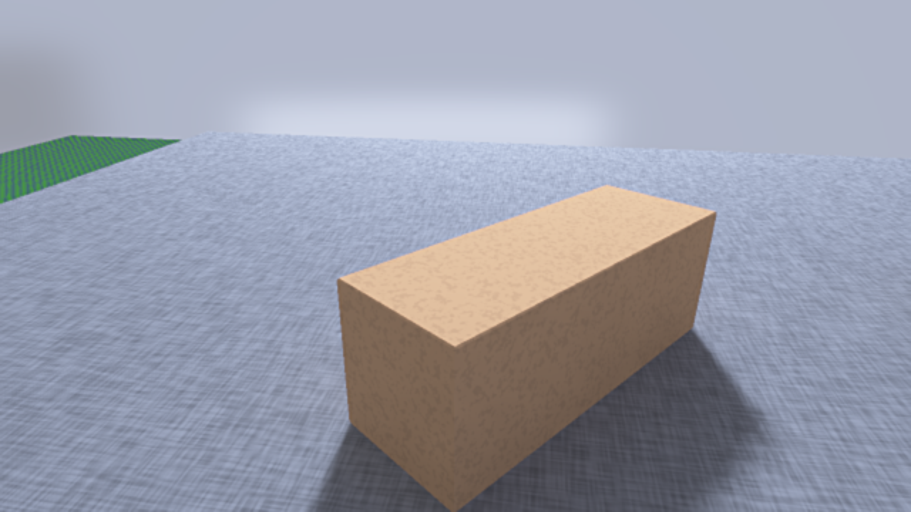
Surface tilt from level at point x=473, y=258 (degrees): 0°
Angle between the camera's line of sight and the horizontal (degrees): 24°
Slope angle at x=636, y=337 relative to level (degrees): 90°
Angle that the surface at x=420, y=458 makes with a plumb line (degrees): 0°
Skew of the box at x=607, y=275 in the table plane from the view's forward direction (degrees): 46°
